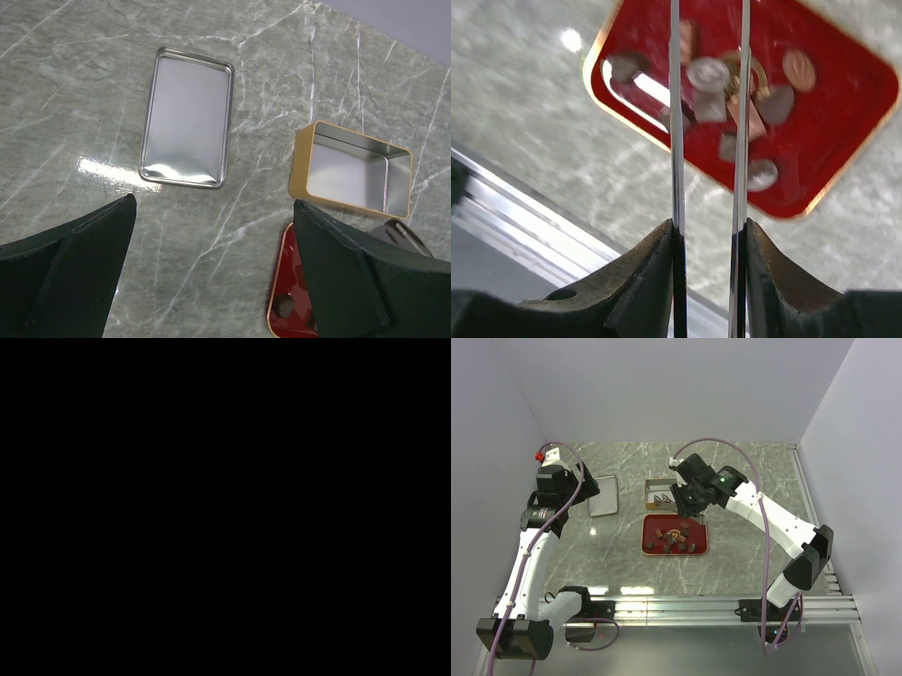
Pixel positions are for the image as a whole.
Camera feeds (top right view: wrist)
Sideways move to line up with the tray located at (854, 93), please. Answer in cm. right 11.7 cm
